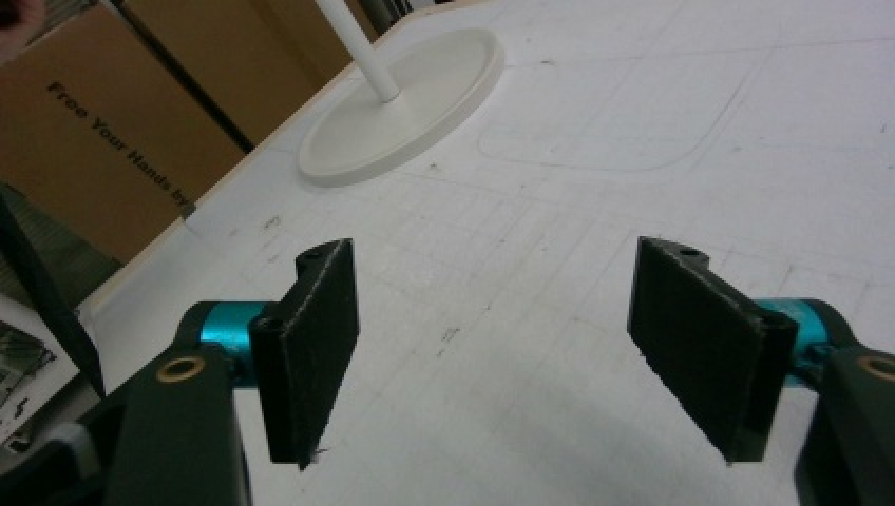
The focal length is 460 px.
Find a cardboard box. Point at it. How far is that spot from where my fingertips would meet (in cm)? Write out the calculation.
Where the fingertips would meet: pixel (484, 279), depth ≈ 11.2 cm
Cardboard box: pixel (117, 150), depth ≈ 159.7 cm
Ahead = object depth − fingertip depth = 159.7 − 11.2 = 148.5 cm
Right of the fingertips ≈ -116.9 cm
Down from the fingertips ≈ -36.3 cm
Distance = √(ahead² + right² + down²) = √(148.5² + (-116.9)² + (-36.3)²) = 192.4 cm
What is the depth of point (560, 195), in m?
0.234
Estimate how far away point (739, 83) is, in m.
0.225
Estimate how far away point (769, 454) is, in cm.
12.4
